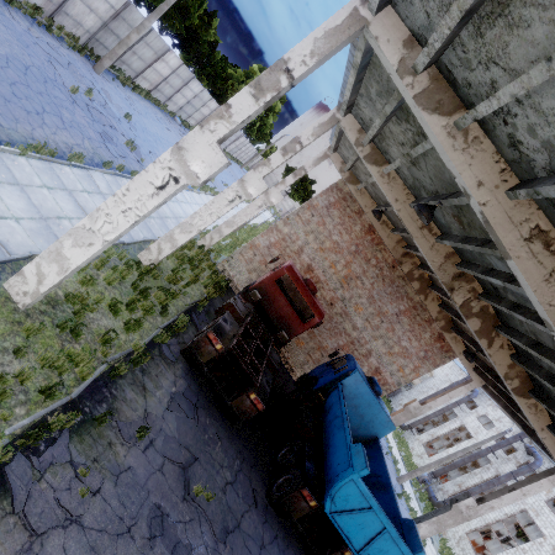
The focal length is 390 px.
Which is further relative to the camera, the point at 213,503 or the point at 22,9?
the point at 22,9

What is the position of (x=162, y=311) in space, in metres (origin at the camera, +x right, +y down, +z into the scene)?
(-3.66, 1.08, 12.02)

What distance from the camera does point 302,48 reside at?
6.12 m

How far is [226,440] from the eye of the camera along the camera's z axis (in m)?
11.2

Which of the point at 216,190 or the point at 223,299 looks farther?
the point at 216,190

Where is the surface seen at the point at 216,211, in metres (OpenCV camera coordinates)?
(-2.02, -2.08, 12.59)

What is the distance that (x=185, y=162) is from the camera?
6.49m

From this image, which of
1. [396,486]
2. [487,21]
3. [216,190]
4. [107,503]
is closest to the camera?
[487,21]

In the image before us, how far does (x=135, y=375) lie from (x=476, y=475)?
40.5 m

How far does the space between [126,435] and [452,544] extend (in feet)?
120

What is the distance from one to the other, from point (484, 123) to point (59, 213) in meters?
9.79

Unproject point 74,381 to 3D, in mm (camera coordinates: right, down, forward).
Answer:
(-4013, 2058, 7318)

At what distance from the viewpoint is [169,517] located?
7514 millimetres

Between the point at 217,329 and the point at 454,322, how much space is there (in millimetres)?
12779

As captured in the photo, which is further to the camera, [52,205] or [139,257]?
[139,257]

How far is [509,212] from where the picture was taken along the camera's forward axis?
6.24 metres

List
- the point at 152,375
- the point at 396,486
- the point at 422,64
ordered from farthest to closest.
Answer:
1. the point at 396,486
2. the point at 152,375
3. the point at 422,64

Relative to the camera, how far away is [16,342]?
6625 millimetres

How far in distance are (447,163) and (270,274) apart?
10.8 metres

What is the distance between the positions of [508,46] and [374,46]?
2.21 m

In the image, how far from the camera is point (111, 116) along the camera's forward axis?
761 inches

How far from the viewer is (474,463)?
57.4 meters

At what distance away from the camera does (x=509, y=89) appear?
176 inches
